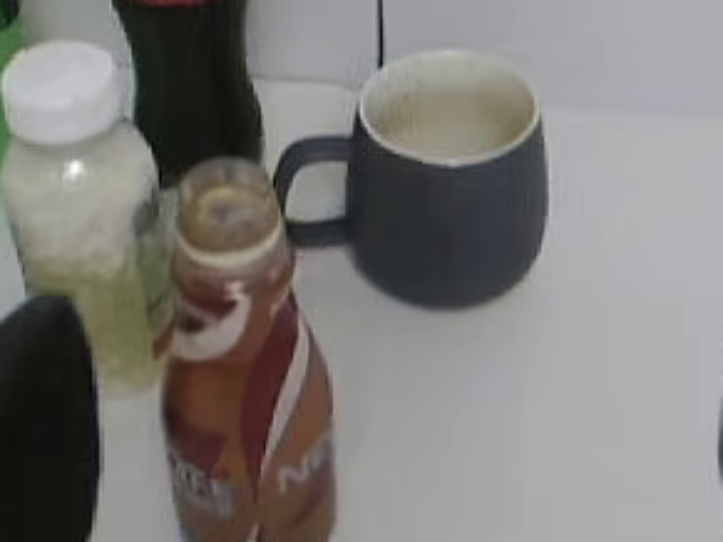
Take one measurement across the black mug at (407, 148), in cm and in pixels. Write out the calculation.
Actual size ~ 10.5 cm
Edges: (400, 60), (422, 305)
Size in the image = sqrt((422 - 400)**2 + (305 - 60)**2) = 246 px
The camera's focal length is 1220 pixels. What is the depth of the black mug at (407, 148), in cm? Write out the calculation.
Depth = focal length * actual size / size in the image = 1220 * 10.5 / 246 = 52.1 cm
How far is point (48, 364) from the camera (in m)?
0.106
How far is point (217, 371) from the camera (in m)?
0.366
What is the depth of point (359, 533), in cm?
43.5
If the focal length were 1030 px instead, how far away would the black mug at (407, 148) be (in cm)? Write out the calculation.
Depth = focal length * actual size / size in the image = 1030 * 10.5 / 246 = 44.0 cm
